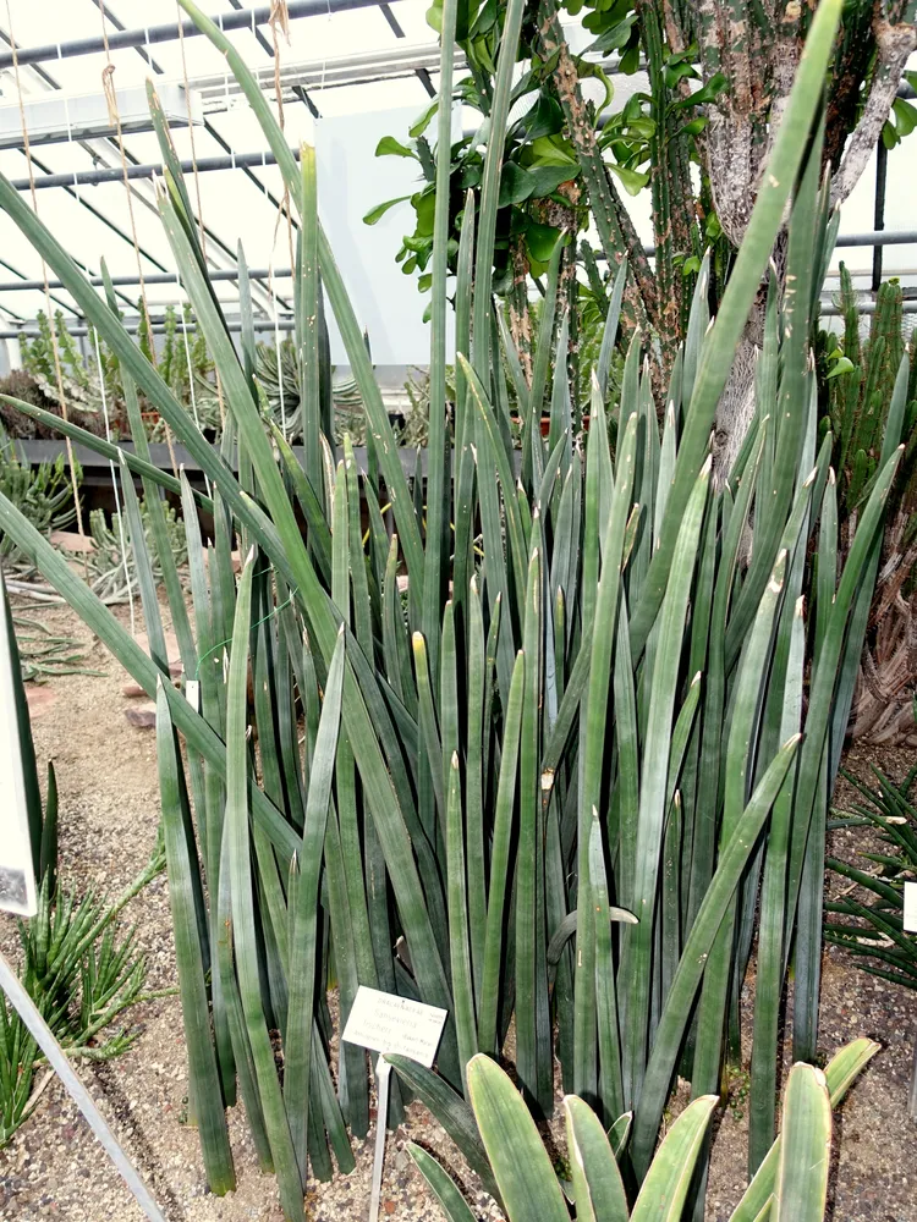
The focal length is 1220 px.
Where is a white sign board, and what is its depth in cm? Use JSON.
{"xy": [379, 240], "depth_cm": 481.7}
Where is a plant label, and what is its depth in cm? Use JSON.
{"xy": [395, 1025], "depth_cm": 118.4}
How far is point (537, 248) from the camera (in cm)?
157.2
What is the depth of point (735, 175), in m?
1.484
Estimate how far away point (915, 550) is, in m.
1.805
